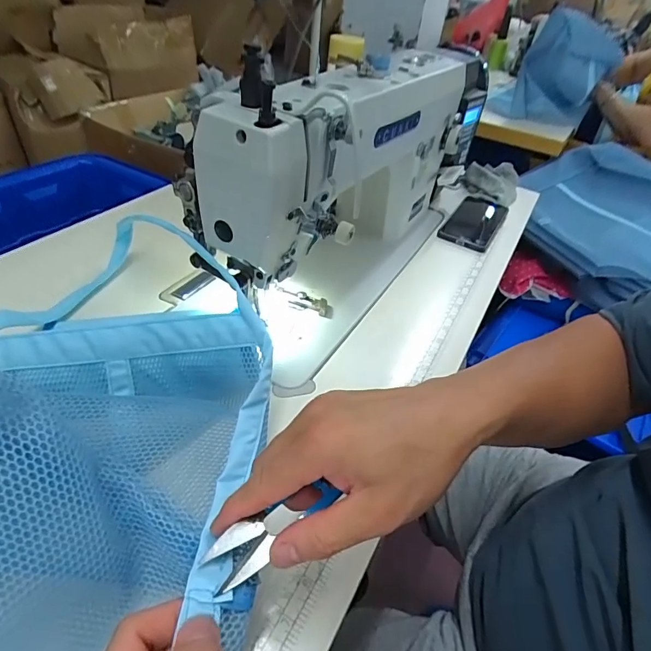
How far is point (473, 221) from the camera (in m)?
0.71
